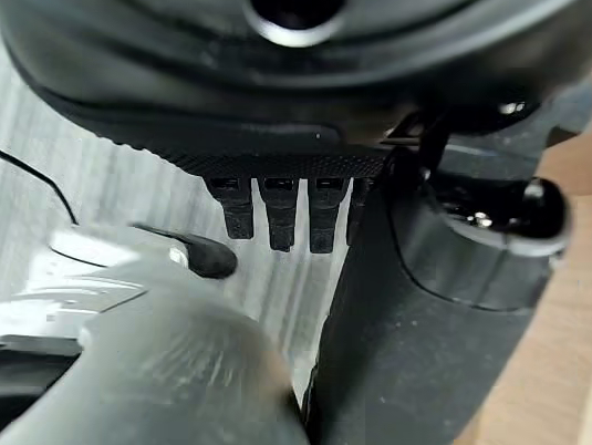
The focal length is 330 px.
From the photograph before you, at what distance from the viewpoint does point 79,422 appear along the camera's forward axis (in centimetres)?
6.8

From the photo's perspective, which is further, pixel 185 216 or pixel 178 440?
pixel 185 216

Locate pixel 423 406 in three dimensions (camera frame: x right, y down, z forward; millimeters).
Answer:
(25, 36, 62)

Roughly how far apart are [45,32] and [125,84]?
11 millimetres

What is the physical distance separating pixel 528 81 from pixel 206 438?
0.086 m

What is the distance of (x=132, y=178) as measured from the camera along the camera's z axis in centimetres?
58.6

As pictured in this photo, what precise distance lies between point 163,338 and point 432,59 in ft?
0.325

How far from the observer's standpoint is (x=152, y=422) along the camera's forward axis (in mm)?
70

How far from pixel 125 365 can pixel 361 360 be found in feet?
0.207

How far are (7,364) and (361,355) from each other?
106mm

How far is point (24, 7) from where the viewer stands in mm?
47

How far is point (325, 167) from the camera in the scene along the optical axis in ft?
0.306

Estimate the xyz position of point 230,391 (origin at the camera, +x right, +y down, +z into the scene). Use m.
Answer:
(-0.017, 0.043, 0.084)

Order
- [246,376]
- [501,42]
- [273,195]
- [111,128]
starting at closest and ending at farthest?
[501,42] → [111,128] → [246,376] → [273,195]

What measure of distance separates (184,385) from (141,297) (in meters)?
0.079

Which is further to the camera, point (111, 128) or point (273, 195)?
point (273, 195)

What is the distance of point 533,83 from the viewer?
49mm

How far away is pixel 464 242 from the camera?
48mm

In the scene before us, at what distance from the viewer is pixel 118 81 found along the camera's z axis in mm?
54

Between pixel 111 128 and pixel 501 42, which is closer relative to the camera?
pixel 501 42

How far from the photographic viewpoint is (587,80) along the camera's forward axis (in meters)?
0.051

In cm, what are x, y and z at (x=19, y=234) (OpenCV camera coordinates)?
(-43.9, 1.9, 55.3)

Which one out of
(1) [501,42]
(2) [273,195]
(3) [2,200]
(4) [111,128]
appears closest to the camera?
(1) [501,42]
